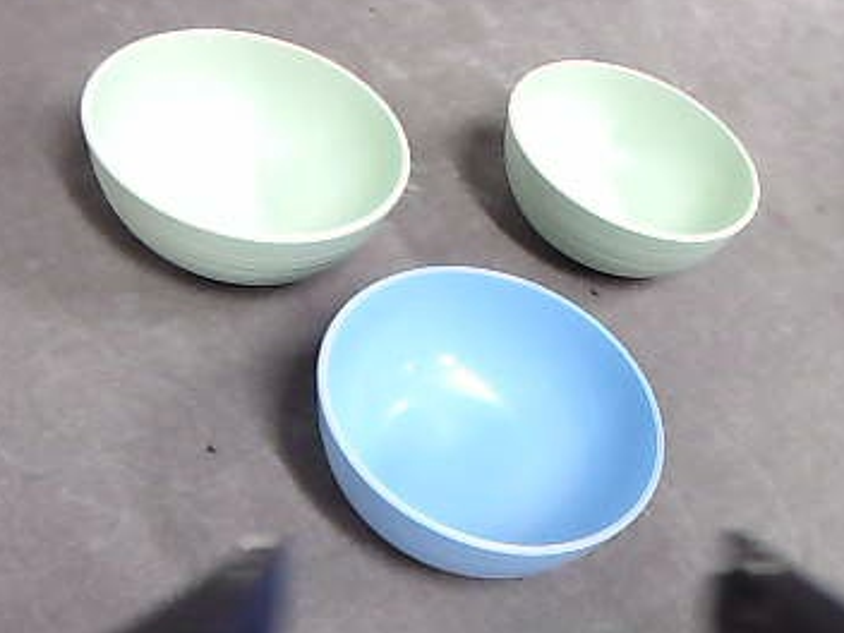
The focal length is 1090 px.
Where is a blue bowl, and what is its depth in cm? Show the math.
Position in the image: (492, 435)
Opposite edges: (320, 422), (660, 422)
Size in pixels = 660 - 320 = 340 px
Actual size: about 13.5 cm
Distance from the camera = focal length * actual size / size in pixels = 1090 * 13.5 / 340 = 43.3 cm
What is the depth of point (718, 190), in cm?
57.5
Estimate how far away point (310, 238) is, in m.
0.45
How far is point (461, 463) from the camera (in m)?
0.45
